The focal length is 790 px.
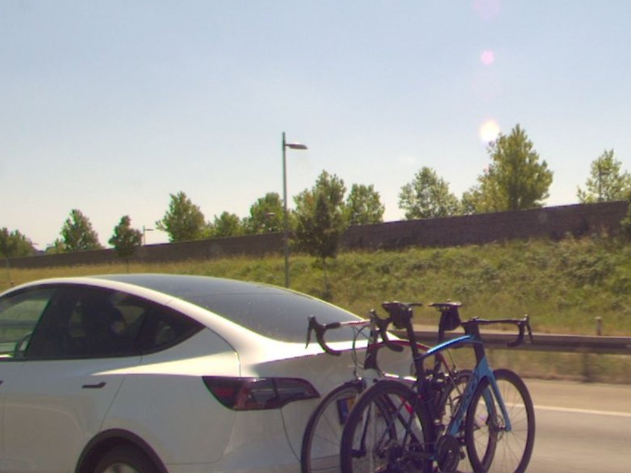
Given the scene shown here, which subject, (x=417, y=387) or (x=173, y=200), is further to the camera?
(x=173, y=200)

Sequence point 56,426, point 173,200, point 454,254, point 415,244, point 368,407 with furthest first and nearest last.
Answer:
1. point 173,200
2. point 415,244
3. point 454,254
4. point 56,426
5. point 368,407

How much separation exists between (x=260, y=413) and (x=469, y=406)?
0.97m

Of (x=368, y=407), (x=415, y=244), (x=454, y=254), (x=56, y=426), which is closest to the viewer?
(x=368, y=407)

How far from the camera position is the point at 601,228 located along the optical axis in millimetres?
34247

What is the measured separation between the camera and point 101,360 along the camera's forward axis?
4.67 meters

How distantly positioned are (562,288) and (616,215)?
4.76 m

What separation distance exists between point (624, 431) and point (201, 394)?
19.2 feet

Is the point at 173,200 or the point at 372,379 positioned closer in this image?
the point at 372,379

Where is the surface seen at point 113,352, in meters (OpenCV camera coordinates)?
(-1.08, 0.62, 4.61)

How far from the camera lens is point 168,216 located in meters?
70.2

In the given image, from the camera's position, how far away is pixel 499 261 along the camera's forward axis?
3631cm

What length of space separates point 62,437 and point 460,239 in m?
37.9

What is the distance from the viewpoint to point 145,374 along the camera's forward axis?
445cm

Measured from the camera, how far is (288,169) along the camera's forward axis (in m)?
25.9

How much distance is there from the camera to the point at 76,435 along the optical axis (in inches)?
182

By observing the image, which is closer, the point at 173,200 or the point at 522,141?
the point at 522,141

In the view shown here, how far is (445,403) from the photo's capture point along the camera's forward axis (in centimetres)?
343

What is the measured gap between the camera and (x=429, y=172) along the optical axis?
7890cm

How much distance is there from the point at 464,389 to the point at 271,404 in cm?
90

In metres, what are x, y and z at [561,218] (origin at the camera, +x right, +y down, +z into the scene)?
(11.65, -0.87, 36.10)

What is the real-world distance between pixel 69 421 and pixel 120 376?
1.44ft

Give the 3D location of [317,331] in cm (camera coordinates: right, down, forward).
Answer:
(2, 45, 395)
